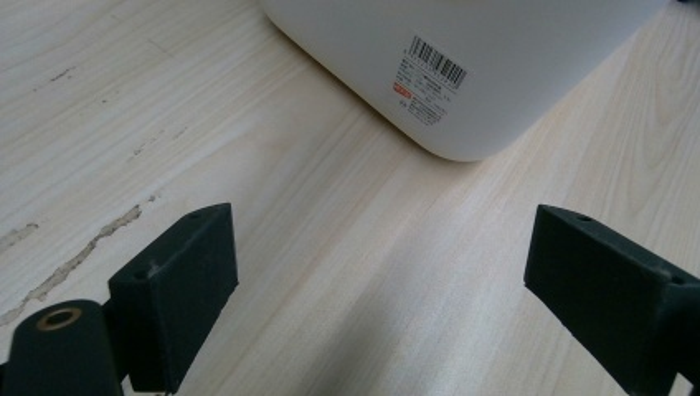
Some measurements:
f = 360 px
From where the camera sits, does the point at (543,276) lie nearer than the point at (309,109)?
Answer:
yes
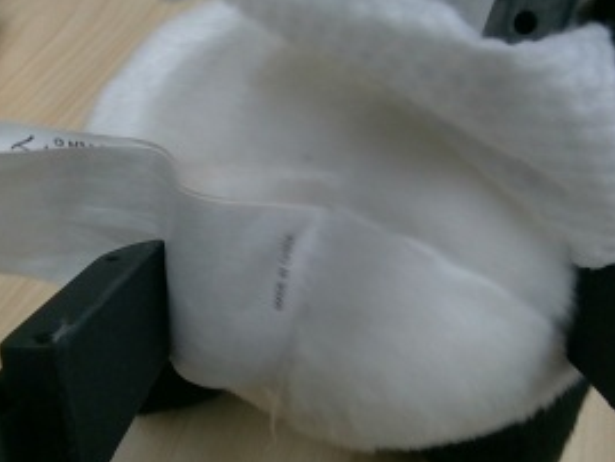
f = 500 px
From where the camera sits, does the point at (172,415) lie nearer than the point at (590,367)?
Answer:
no
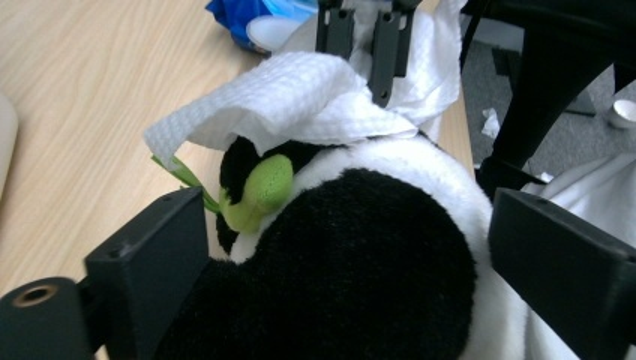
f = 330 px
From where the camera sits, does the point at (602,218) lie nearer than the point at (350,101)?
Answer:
no
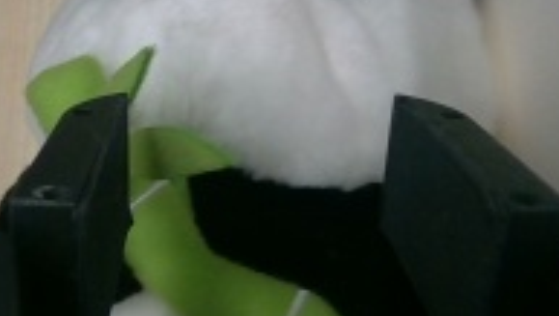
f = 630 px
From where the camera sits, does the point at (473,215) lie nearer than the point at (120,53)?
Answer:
yes
